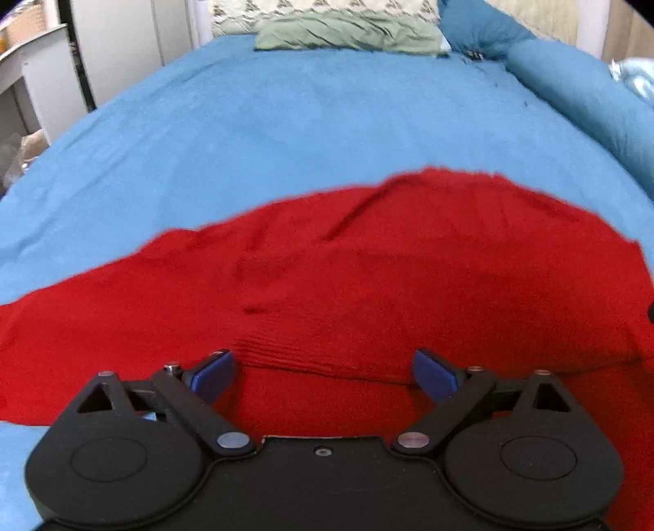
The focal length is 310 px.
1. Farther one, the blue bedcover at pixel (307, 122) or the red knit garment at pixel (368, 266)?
blue bedcover
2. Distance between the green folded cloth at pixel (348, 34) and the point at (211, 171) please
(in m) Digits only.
0.822
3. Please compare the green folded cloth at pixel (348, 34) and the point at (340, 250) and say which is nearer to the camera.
point at (340, 250)
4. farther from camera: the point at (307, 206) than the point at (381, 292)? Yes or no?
yes
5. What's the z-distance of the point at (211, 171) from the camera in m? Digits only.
0.284
